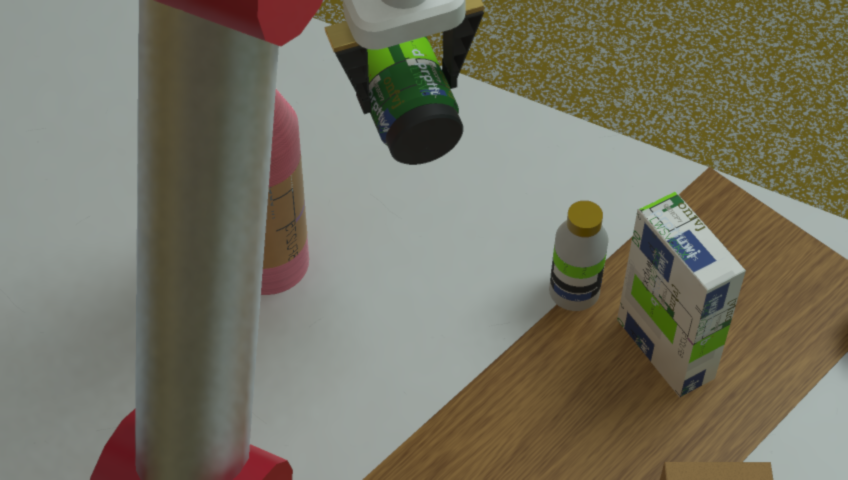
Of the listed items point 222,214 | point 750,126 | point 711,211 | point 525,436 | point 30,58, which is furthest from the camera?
point 750,126

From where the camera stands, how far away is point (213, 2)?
0.834 meters

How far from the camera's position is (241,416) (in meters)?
1.080

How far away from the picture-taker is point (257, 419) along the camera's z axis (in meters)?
1.367

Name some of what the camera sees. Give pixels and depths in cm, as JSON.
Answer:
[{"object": "jar", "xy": [412, 102], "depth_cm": 125.5}]

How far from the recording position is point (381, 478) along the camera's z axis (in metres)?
1.333

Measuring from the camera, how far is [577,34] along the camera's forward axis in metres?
2.947

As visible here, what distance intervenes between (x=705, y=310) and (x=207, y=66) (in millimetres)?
547

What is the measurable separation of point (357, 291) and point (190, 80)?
0.581 meters

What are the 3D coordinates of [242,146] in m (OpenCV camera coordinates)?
(-0.104, -0.054, 0.925)

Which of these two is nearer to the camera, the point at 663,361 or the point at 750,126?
the point at 663,361

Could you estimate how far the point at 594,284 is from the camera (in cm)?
141.2

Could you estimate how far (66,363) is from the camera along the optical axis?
1.399 m

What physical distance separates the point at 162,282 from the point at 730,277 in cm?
48.6

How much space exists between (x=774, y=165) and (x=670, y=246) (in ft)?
5.057

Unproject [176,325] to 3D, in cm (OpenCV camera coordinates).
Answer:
(-15.4, 5.3, 100.4)

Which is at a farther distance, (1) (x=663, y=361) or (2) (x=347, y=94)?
(2) (x=347, y=94)

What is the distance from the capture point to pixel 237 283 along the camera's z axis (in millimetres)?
994
